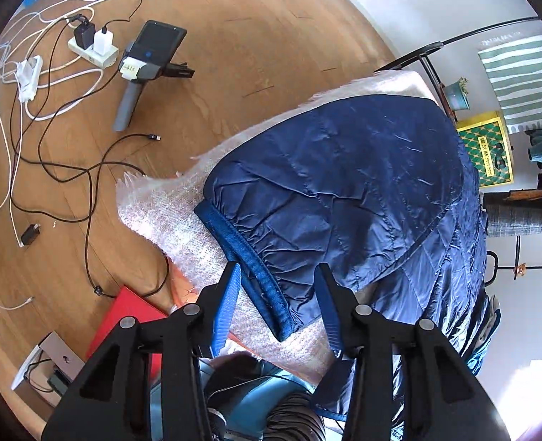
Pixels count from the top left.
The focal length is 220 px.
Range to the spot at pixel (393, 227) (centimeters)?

19.1 cm

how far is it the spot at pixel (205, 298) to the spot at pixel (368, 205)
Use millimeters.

156 mm

